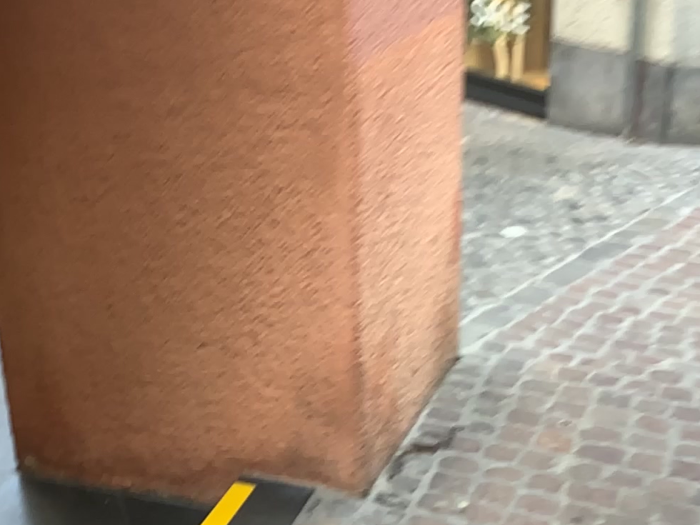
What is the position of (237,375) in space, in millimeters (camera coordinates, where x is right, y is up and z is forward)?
(-260, -261, 2644)

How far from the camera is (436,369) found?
3.37 metres

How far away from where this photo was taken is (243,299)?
2.56m

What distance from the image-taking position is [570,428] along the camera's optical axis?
10.3 feet

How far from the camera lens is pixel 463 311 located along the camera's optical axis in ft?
12.8

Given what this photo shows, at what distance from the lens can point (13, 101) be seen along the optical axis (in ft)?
8.44

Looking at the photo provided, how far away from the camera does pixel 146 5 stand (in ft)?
7.81

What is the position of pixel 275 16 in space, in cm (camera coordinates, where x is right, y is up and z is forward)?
(-15, 50, 231)

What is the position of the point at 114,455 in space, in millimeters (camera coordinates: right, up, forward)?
(-593, -486, 2853)

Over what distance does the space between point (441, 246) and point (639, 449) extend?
2.61 ft

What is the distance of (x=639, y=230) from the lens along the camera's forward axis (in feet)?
16.1

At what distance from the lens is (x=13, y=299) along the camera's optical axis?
109 inches

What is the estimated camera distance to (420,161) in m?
3.05
